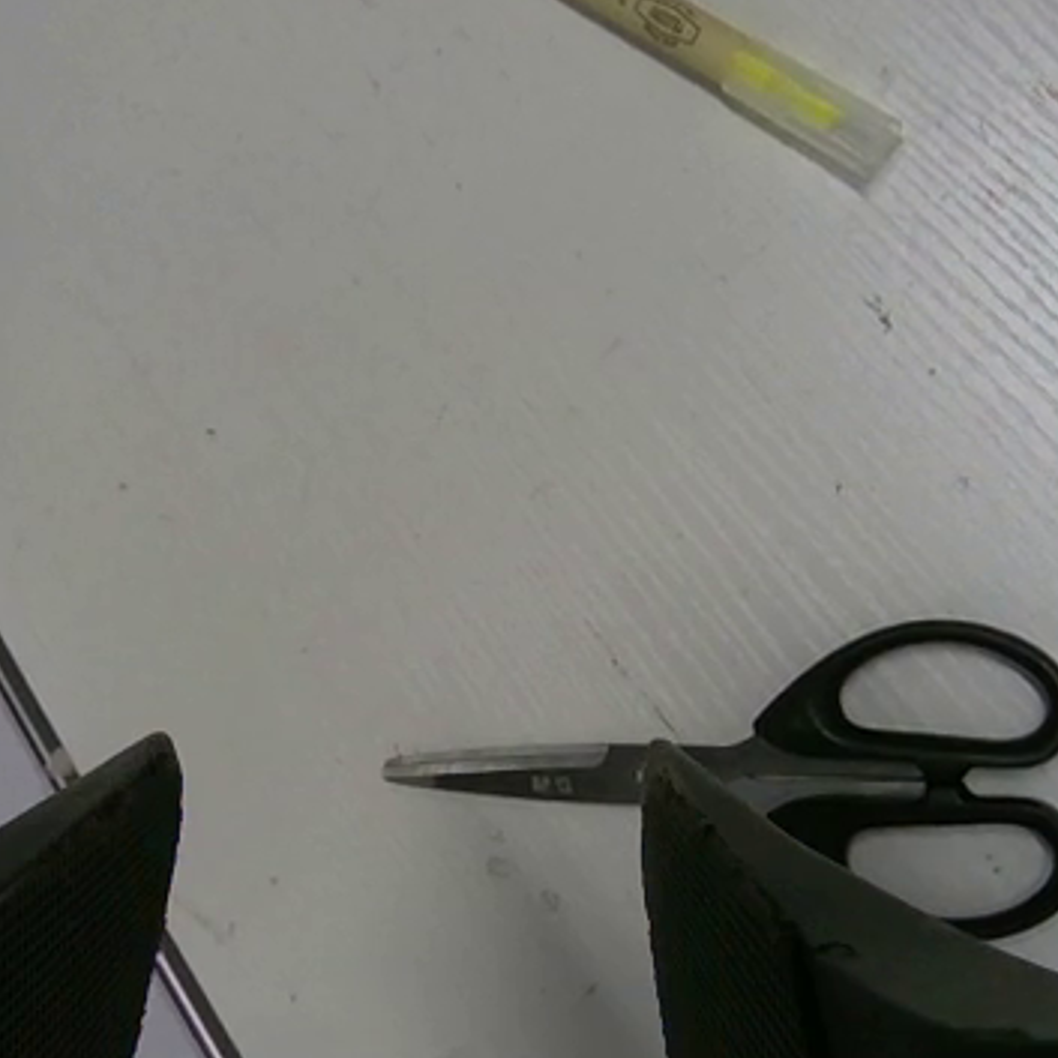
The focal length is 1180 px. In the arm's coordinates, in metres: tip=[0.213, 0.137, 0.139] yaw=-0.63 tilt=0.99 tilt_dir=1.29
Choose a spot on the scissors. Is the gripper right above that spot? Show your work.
Scissors: pixel (831, 777)
Going straight down, the gripper lands at: (690, 723)
Error right in the picture ≈ 0.031 m
Error up in the picture ≈ -0.011 m
Picture right, in the arm's axes = (cos(yaw), sin(yaw)) = (cos(-0.63), sin(-0.63)) = (0.808, -0.589)
Picture up, in the arm's axes = (-sin(yaw), cos(yaw)) = (0.589, 0.808)
Move = error right · picture right + error up · picture up = 0.031 · (0.808, -0.589) + (-0.011) · (0.589, 0.808) = (0.019, -0.027) m
New position = tip + move = (0.213, 0.137) + (0.019, -0.027) = (0.232, 0.110) m
Length of the move = √(0.019² + (-0.027)²) = 0.033 m
Lined up (within 0.02 m)? 0.033 ≥ 0.02, so no
